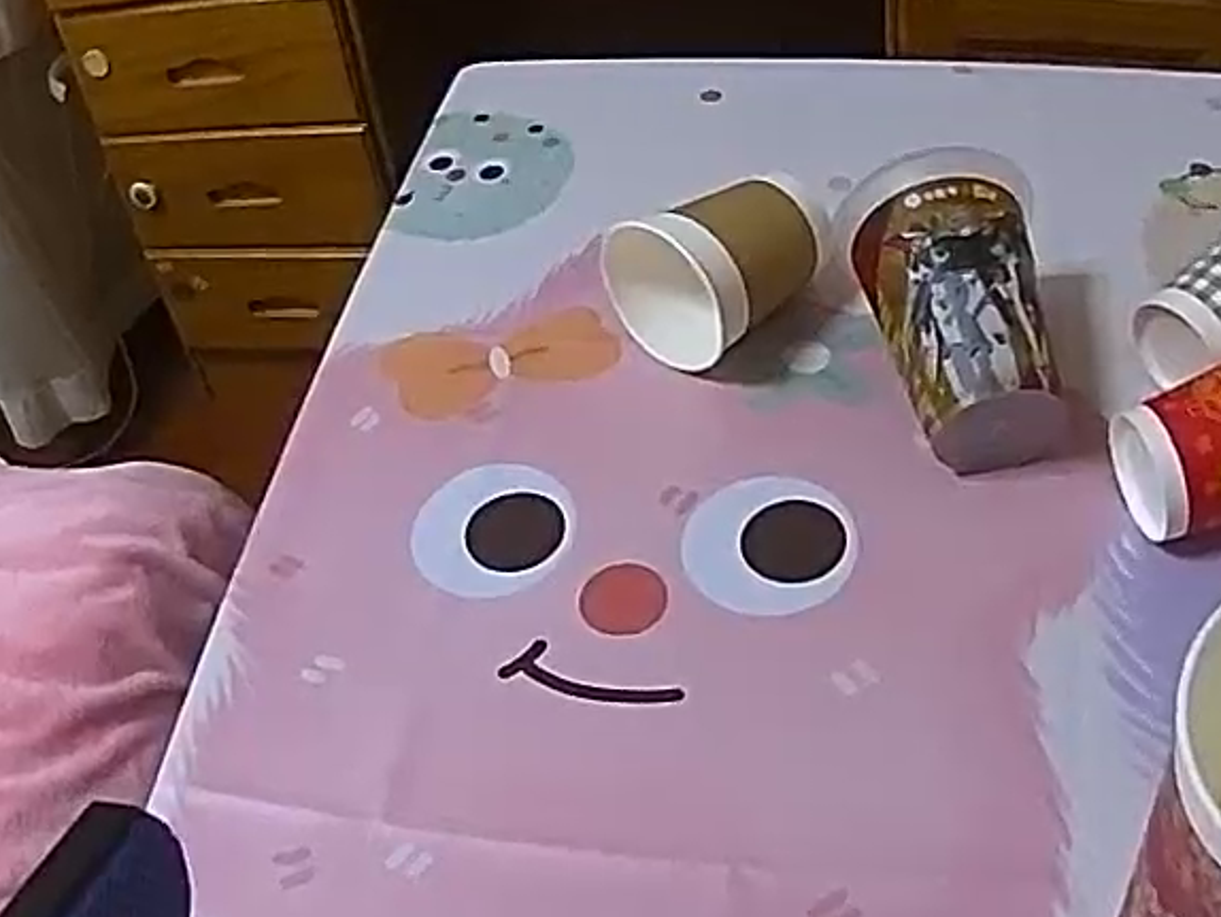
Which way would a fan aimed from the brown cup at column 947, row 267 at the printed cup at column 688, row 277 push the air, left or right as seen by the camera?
left
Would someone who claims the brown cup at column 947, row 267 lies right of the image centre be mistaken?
no
